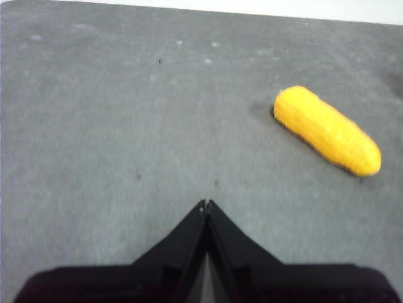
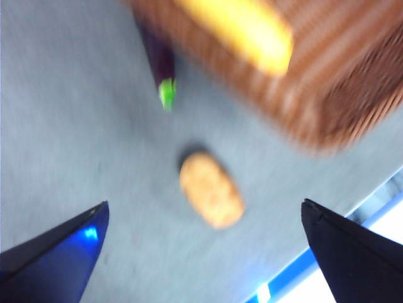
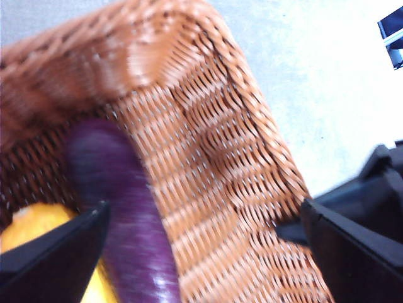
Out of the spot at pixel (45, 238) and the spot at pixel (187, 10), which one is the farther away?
the spot at pixel (187, 10)

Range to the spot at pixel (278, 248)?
9.5 in

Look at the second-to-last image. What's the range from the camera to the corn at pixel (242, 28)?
8.8 in

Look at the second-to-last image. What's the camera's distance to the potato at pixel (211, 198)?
12.6 in

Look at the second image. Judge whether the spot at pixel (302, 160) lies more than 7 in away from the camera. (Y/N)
Y

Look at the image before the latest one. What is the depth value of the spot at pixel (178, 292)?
14.4 in

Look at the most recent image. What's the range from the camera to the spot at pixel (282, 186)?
8.5 in

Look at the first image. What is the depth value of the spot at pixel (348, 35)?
23.9 in

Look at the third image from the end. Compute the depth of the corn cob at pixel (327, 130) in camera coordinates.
11.6 in

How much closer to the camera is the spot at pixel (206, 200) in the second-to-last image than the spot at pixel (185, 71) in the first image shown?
4.4 in

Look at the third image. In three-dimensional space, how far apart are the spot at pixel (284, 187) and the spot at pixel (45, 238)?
6.6 in

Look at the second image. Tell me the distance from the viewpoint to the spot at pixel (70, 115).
15.6 in

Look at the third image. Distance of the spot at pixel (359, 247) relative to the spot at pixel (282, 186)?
5.1 in

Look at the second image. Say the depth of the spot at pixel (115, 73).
15.7 in

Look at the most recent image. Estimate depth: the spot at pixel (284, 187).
8.5 in

